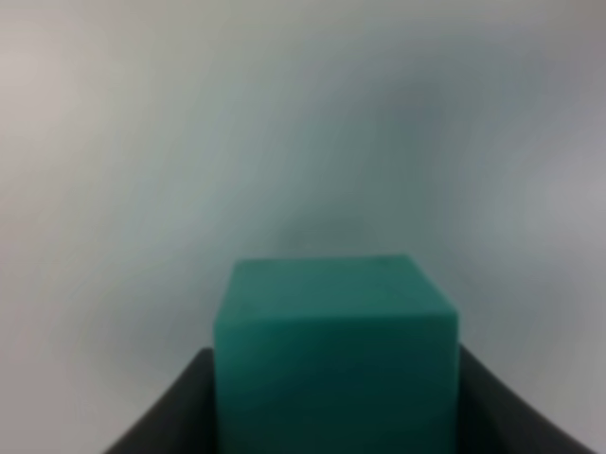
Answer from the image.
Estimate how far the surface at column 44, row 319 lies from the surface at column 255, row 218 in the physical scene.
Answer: I'd say 6cm.
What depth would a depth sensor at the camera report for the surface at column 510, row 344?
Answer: Close to 19cm.
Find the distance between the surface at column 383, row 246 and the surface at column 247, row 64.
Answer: It's about 7cm.
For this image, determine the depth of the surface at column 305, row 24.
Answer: The surface at column 305, row 24 sits about 16cm away.
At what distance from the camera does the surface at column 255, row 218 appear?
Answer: The camera is 16cm from the surface at column 255, row 218.
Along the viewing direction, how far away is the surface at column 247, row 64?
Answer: The camera is 15cm from the surface at column 247, row 64.
